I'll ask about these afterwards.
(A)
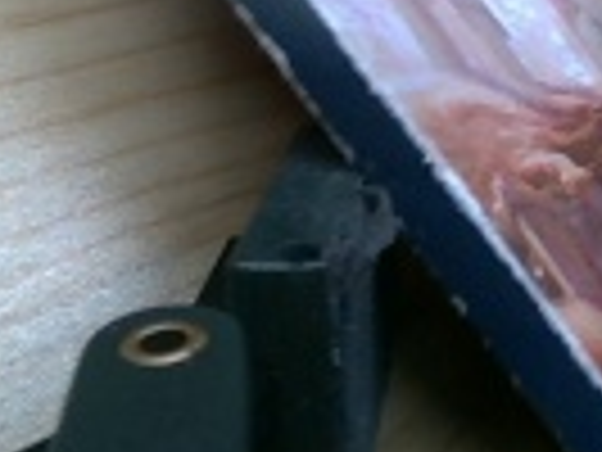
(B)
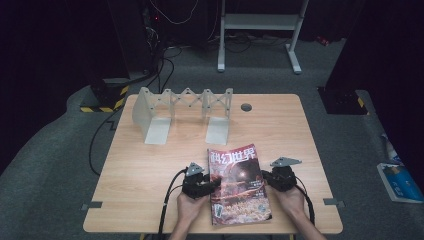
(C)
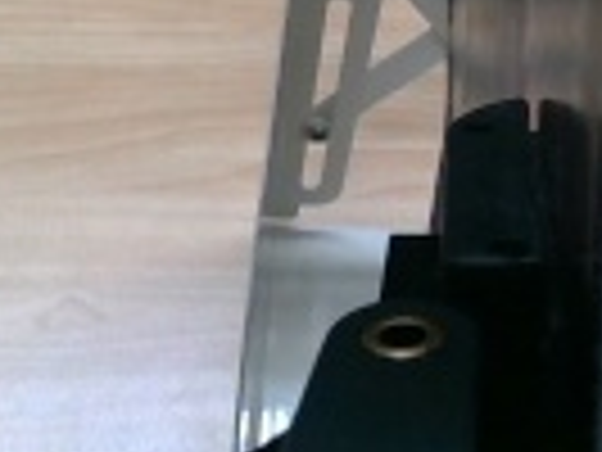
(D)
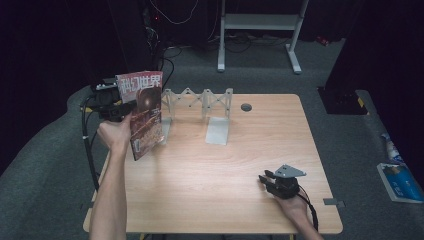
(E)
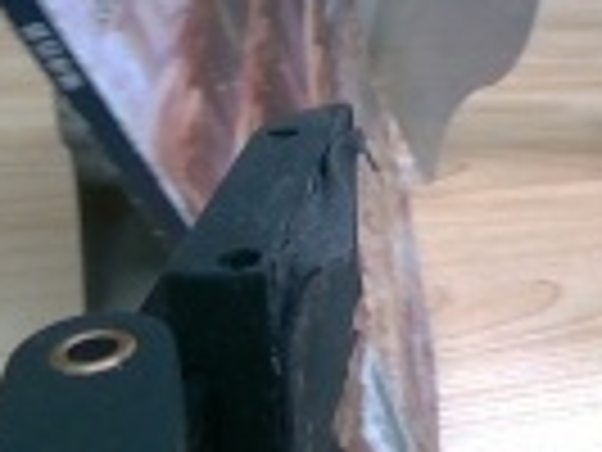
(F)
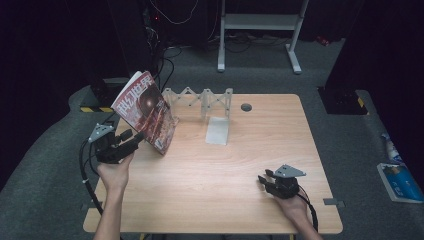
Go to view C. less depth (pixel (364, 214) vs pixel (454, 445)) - pixel (454, 445)
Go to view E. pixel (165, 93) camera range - 7 inches
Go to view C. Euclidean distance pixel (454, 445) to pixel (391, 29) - 14 inches
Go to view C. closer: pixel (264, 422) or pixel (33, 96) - pixel (264, 422)
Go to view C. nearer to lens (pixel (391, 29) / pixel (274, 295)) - pixel (274, 295)
